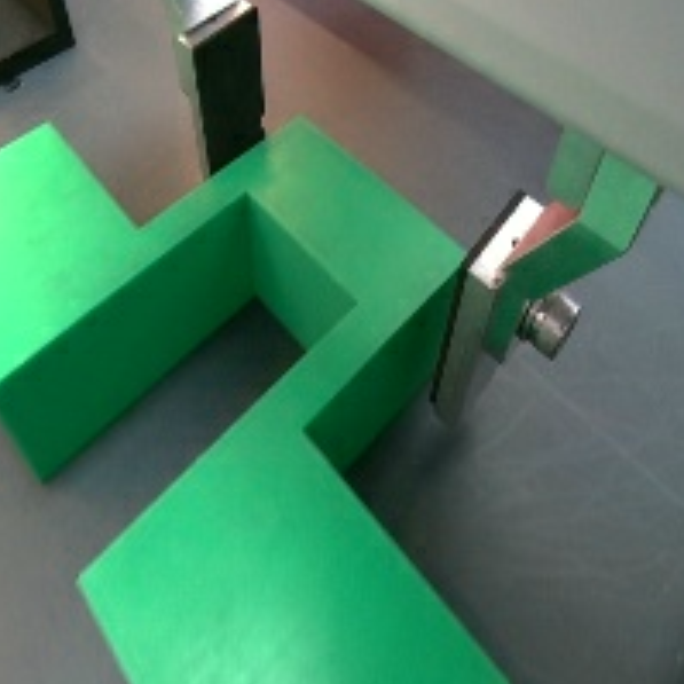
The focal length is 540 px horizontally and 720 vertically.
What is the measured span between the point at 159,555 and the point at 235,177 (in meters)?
0.081

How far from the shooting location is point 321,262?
127 millimetres

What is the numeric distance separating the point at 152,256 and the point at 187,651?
72mm

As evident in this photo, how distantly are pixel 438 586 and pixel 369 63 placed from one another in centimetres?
16.7

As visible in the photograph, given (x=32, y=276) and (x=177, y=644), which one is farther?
(x=32, y=276)

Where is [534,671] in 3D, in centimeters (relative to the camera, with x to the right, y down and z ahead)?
(4.1, 5.3, 11.4)

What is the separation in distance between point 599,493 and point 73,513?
13.0 cm

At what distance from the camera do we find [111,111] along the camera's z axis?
209mm

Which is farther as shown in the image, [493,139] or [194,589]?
[493,139]

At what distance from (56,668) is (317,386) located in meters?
0.073

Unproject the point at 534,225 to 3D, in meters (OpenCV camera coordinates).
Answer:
(0.035, -0.016, 0.101)

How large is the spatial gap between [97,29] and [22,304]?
0.526ft

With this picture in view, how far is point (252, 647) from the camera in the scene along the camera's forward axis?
8.4 centimetres

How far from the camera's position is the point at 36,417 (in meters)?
0.120

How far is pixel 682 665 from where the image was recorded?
4.58 inches

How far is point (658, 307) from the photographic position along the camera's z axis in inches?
6.58

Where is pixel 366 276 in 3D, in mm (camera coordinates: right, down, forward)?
(5, -11, 126)

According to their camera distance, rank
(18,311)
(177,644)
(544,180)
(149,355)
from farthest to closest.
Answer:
(544,180), (149,355), (18,311), (177,644)

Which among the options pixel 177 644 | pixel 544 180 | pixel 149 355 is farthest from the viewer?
pixel 544 180

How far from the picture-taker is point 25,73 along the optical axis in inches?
8.67

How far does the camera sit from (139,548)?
0.299 ft

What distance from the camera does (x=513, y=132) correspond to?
0.208 metres

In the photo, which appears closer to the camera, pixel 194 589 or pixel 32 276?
pixel 194 589
